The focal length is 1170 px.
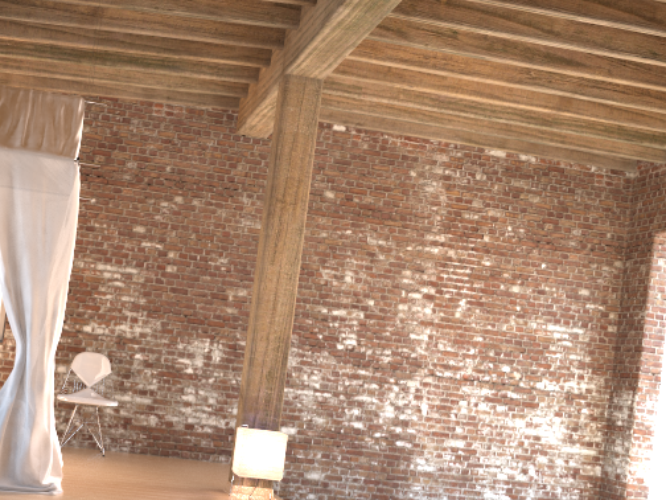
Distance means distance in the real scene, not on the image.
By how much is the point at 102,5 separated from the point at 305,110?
5.45 feet

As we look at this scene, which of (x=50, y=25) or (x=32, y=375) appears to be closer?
(x=32, y=375)

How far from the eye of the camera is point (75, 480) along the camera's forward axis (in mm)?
7999

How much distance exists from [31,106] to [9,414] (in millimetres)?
2201

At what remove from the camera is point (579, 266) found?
12.0 metres

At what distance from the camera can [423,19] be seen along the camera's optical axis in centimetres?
797

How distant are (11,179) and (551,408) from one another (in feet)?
21.2

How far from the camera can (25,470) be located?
705 cm

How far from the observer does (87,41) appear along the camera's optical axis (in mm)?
9187

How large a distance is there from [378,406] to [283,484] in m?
1.20

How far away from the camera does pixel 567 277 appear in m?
11.9

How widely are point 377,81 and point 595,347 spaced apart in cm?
398

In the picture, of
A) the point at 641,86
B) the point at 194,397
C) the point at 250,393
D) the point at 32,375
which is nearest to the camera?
the point at 32,375

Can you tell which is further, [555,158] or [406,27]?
[555,158]

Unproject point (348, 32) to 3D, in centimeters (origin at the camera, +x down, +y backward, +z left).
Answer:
(-138, -752, -9)

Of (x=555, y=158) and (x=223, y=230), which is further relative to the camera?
(x=555, y=158)

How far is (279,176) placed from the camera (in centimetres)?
862

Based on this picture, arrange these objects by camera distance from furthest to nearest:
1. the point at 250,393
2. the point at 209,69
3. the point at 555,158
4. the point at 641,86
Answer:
1. the point at 555,158
2. the point at 209,69
3. the point at 641,86
4. the point at 250,393

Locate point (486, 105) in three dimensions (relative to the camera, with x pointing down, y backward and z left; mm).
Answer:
(-1286, -10546, -1365)

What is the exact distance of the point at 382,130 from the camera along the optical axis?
1153 centimetres

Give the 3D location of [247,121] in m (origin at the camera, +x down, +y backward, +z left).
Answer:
(-1.15, -10.49, 0.77)

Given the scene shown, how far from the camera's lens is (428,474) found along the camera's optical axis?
11423 mm

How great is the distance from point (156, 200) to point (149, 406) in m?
1.95
